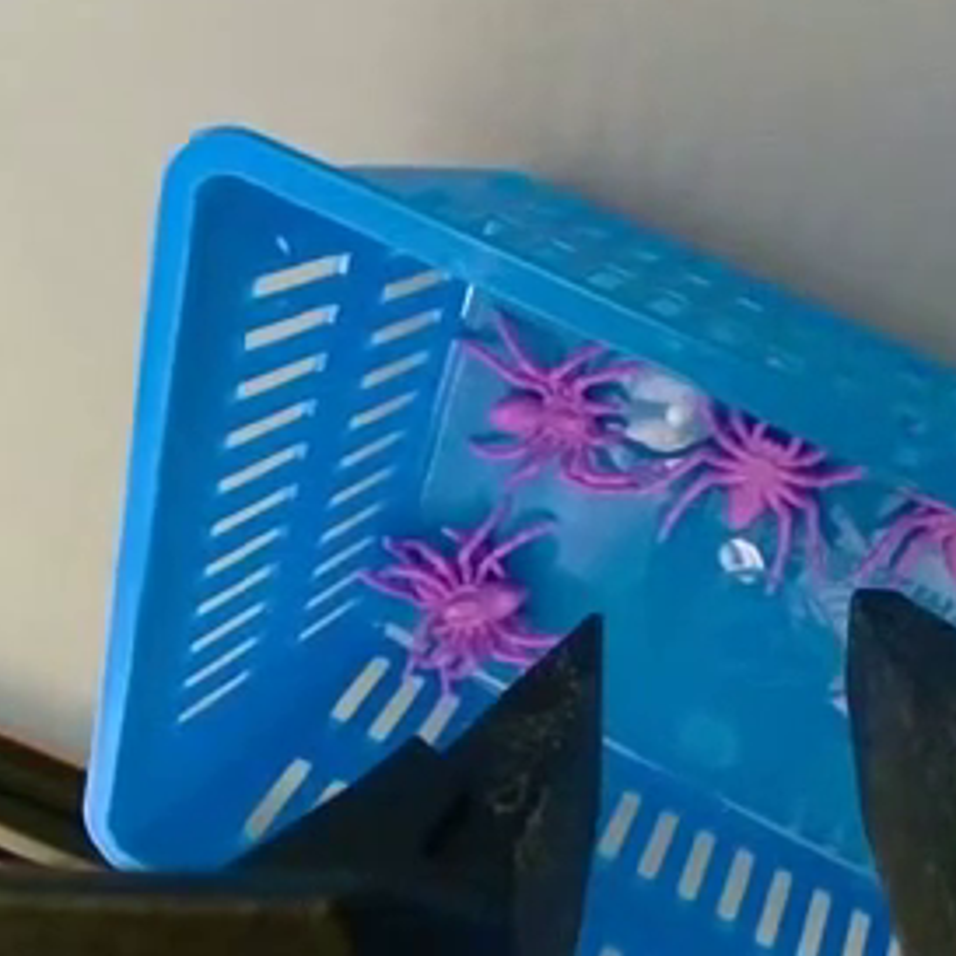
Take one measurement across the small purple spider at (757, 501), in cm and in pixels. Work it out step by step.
Actual size ≈ 2.3 cm
Endpoints: (677, 463), (816, 529)
Size in the image = √((816 - 677)² + (529 - 463)²) = 154 px
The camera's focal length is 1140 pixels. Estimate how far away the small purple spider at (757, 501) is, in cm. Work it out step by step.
Distance from the camera = focal length · actual size / size in the image = 1140 · 2.3 / 154 = 17.0 cm
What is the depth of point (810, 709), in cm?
18.4
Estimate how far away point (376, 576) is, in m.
0.19
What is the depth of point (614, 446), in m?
0.17
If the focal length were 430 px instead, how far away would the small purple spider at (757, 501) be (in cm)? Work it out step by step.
Distance from the camera = focal length · actual size / size in the image = 430 · 2.3 / 154 = 6.4 cm
